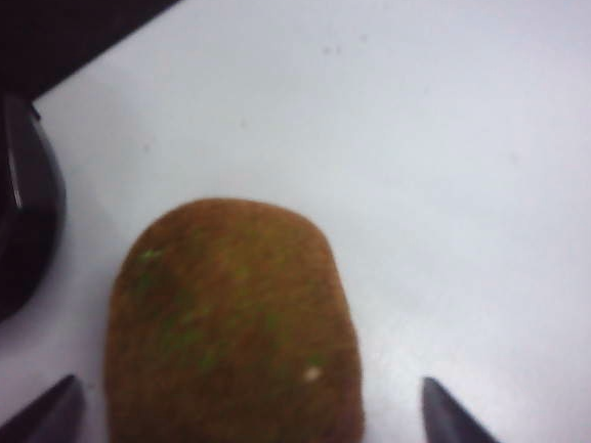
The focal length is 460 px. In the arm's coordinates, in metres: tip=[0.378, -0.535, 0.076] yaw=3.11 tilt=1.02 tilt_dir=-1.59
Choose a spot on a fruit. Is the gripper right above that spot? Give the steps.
Fruit: pixel (234, 321)
Where the gripper would land: (247, 384)
Error right in the image ≈ -0.002 m
Error up in the image ≈ 0.009 m
Image right, in the arm's axes = (cos(yaw), sin(yaw)) = (cos(3.11), sin(3.11)) = (-1.000, 0.032)
Image up, in the arm's axes = (-sin(yaw), cos(yaw)) = (-0.032, -1.000)
Move = error right · image right + error up · image up = -0.002 · (-1.000, 0.032) + 0.009 · (-0.032, -1.000) = (0.002, -0.009) m
Target = tip + move = (0.378, -0.535) + (0.002, -0.009) = (0.380, -0.544) m
Length of the move = √(0.002² + (-0.009)²) = 0.009 m
Lined up (within 0.02 m)? 0.009 < 0.02, so yes
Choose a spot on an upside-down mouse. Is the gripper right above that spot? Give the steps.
Upside-down mouse: pixel (8, 229)
Where the gripper would land: (247, 384)
Error right in the image ≈ -0.057 m
Error up in the image ≈ 0.031 m
Image right, in the arm's axes = (cos(yaw), sin(yaw)) = (cos(3.11), sin(3.11)) = (-1.000, 0.032)
Image up, in the arm's axes = (-sin(yaw), cos(yaw)) = (-0.032, -1.000)
Move = error right · image right + error up · image up = -0.057 · (-1.000, 0.032) + 0.031 · (-0.032, -1.000) = (0.056, -0.033) m
Target = tip + move = (0.378, -0.535) + (0.056, -0.033) = (0.434, -0.568) m
Length of the move = √(0.056² + (-0.033)²) = 0.065 m
Lined up (within 0.02 m)? 0.065 ≥ 0.02, so no
